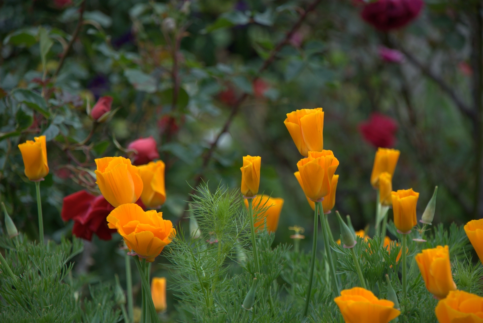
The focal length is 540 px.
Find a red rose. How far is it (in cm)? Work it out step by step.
Pixel: (89, 214)
Edge pixels: (62, 205), (115, 229)
Span in the image = √((115 - 62)² + (229 - 205)²) = 58 px
Physical span ≈ 5.5 cm
Distance = focal length · physical span / span in the image = 540 · 5.5 / 58 = 51.2 cm
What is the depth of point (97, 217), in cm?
51.1
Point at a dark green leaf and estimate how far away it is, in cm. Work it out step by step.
Pixel: (31, 100)
Edge pixels: (13, 89), (50, 113)
Span in the image = √((50 - 13)² + (113 - 89)²) = 44 px
Physical span ≈ 4.5 cm
Distance = focal length · physical span / span in the image = 540 · 4.5 / 44 = 55.2 cm
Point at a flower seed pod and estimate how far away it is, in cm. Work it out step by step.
Pixel: (430, 209)
Edge pixels: (425, 223), (437, 186)
Span in the image = √((437 - 425)² + (223 - 186)²) = 39 px
Physical span ≈ 3.3 cm
Distance = focal length · physical span / span in the image = 540 · 3.3 / 39 = 45.7 cm
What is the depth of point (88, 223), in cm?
51.6
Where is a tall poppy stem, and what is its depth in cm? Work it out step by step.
Pixel: (312, 262)
Edge pixels: (306, 315), (318, 203)
Span in the image = √((318 - 306)² + (315 - 203)²) = 113 px
Physical span ≈ 9.0 cm
Distance = focal length · physical span / span in the image = 540 · 9.0 / 113 = 43.0 cm
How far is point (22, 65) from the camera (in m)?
0.82
